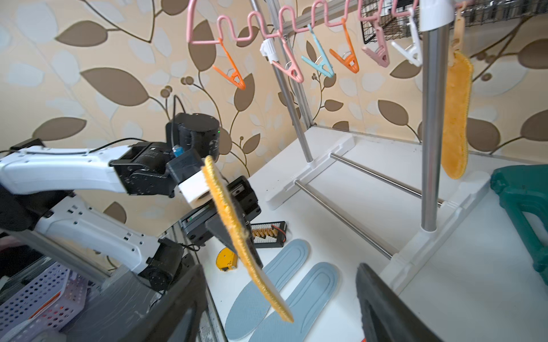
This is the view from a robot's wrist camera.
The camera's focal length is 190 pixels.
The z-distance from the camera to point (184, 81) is sixty-eight centimetres.
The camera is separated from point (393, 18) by thirty-seven centimetres.
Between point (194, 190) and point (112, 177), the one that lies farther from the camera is point (112, 177).
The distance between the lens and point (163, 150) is thirty centimetres.
